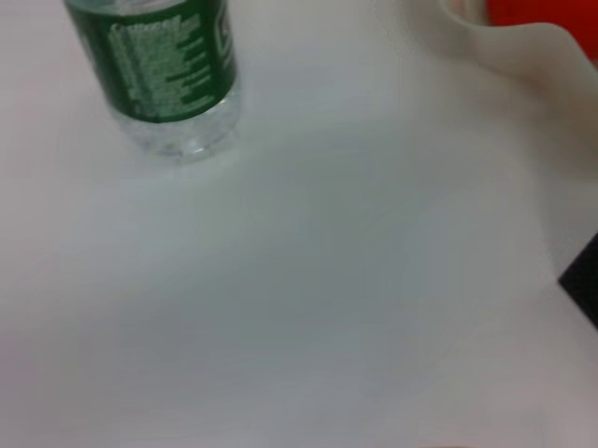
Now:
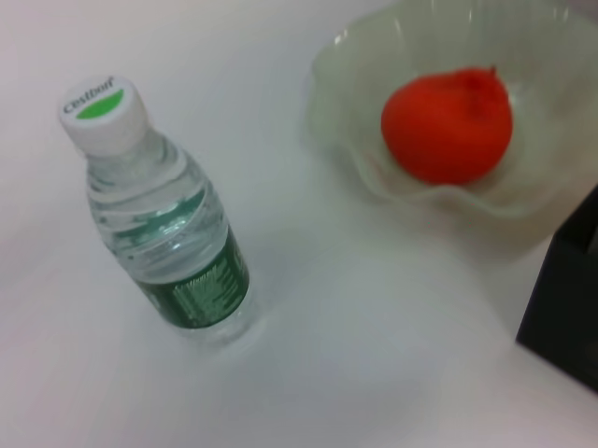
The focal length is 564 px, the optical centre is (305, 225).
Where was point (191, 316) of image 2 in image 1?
[132, 94]
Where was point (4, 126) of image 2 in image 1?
out of view
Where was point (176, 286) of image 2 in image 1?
[113, 24]
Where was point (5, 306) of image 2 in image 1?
out of view
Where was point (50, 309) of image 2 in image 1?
out of view
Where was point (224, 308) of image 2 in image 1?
[183, 102]
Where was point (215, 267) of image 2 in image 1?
[178, 19]
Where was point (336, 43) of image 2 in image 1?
out of view
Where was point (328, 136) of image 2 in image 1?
out of view
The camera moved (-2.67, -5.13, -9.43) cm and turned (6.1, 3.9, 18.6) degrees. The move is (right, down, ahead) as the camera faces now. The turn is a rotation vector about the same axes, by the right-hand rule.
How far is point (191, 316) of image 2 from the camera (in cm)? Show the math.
Same point in image 1: (132, 94)
Lens distortion: small
With the camera's turn undone = (132, 94) rotated by (-6.1, -3.9, -18.6) degrees = (68, 221)
Shift in x = 68 - 191 = -123 px
Pixels from centre = 68 - 305 = -237 px
Depth = (focal length * move right - pixels from centre * move ahead) / shift = (564 * (-2.67) - (-237) * (-9.43)) / (-123) = (-1505.88 - 2234.91) / (-123) = -3740.79 / (-123) = 30.4 cm
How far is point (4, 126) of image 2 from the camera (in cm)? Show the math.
Same point in image 1: out of view, so can't triangulate
Depth by eye ~ 49.0 cm
